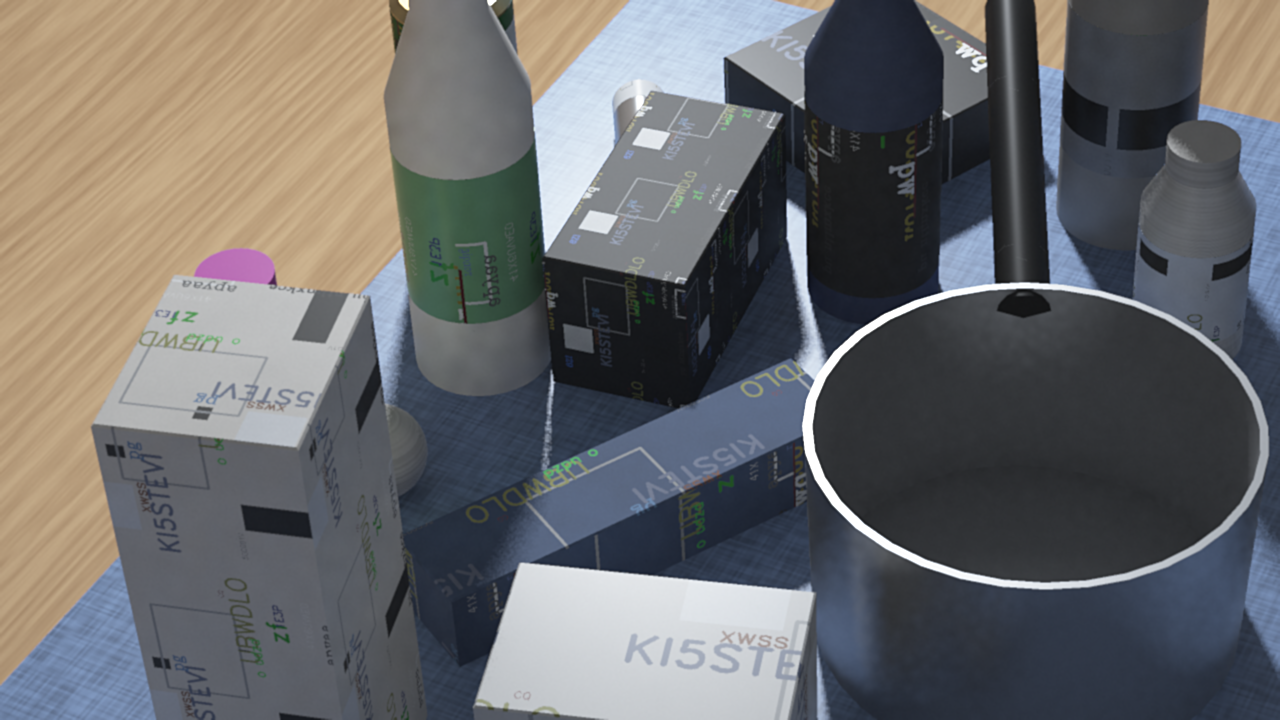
[INFO] farther object (point (211, 638) | the bottle at (1198, 234)): the bottle at (1198, 234)
[INFO] the box at (617, 506) / the bottle at (1198, 234) distance: 26.7 centimeters
[INFO] estimated 3D distance, point (1072, 282) to point (211, 638): 47.2 centimeters
[INFO] point (1193, 605) camera distance: 104.0 centimeters
[INFO] distance camera to the box at (617, 506): 113.8 centimeters
